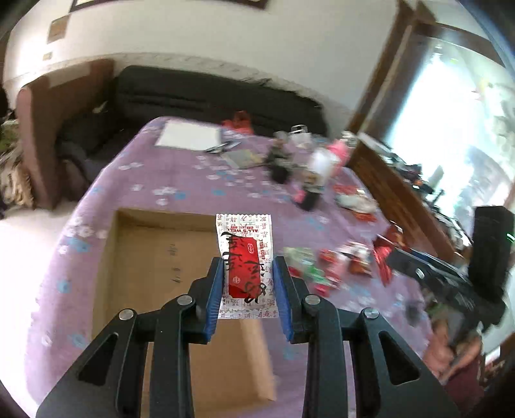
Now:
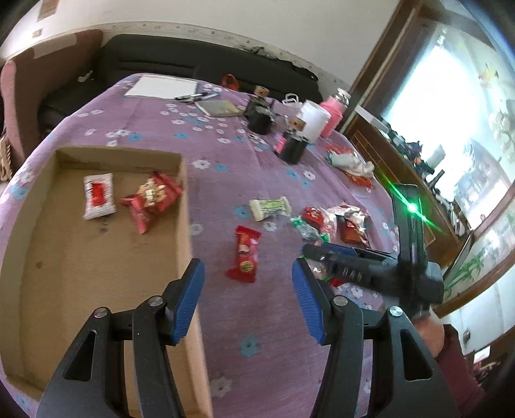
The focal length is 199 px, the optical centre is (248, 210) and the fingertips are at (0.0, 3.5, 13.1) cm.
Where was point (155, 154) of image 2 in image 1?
[205, 216]
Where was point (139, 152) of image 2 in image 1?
[193, 215]
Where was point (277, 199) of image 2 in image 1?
[301, 247]
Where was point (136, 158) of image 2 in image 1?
[191, 220]
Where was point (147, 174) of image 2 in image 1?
[200, 232]
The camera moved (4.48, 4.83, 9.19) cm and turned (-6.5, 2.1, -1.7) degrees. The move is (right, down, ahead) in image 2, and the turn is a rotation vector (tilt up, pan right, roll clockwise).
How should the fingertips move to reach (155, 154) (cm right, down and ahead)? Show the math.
In image 1: (205, 216)
Lens distortion: too large to triangulate
Depth ≈ 23.5 cm
Right of the camera ≈ -12.3 cm
Down from the camera ≈ -7.5 cm
From the fingertips = (right, down, depth) - fingertips = (-12.3, -7.5, 23.5) - (0.0, 3.5, 13.1) = (-12.3, -11.0, 10.4) cm
Between the fingers? no
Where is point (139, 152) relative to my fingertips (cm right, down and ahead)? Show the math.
In image 1: (193, 215)
Lens distortion: too large to triangulate
Depth ≈ 22.6 cm
Right of the camera ≈ -14.3 cm
Down from the camera ≈ -7.6 cm
From the fingertips = (right, down, depth) - fingertips = (-14.3, -7.6, 22.6) - (0.0, 3.5, 13.1) = (-14.3, -11.1, 9.5) cm
Between the fingers? no
